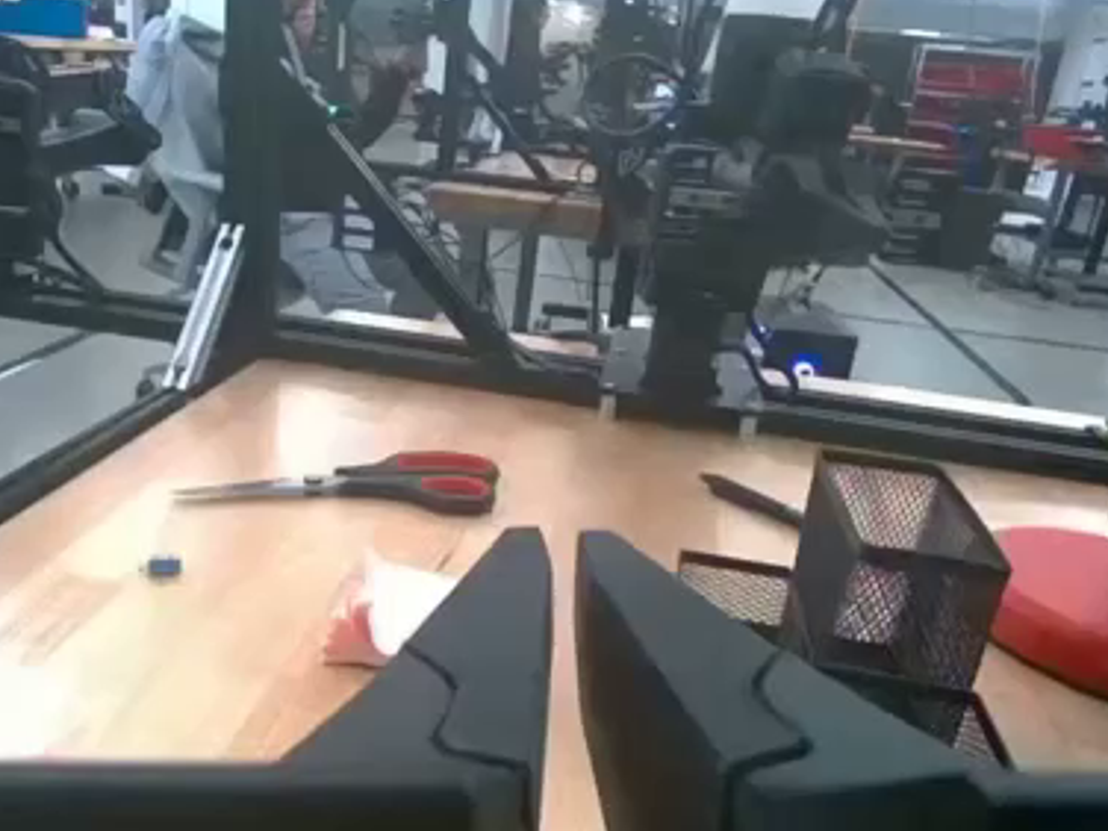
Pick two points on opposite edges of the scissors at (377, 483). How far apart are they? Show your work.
Real size: about 16.1 cm
Edges: (222, 483), (493, 483)
Size in pixels = 493 - 222 = 271 px
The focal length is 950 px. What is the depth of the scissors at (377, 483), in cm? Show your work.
Depth = focal length * real size / size in pixels = 950 * 16.1 / 271 = 56.4 cm
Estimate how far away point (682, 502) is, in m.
0.603
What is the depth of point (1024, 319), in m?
3.949
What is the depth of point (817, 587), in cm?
38.8
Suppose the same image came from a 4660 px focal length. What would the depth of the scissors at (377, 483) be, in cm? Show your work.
Depth = focal length * real size / size in pixels = 4660 * 16.1 / 271 = 276.8 cm
